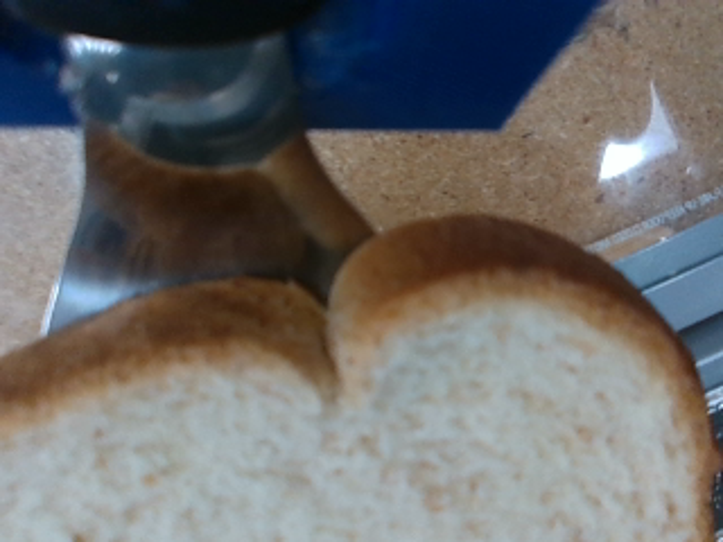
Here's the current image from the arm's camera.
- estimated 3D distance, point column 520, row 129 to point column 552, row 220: 3.3 cm
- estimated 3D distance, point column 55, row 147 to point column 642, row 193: 19.6 cm
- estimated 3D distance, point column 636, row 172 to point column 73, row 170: 18.7 cm
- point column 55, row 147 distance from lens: 22.3 cm
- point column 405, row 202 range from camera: 23.5 cm
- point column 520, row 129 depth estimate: 23.2 cm
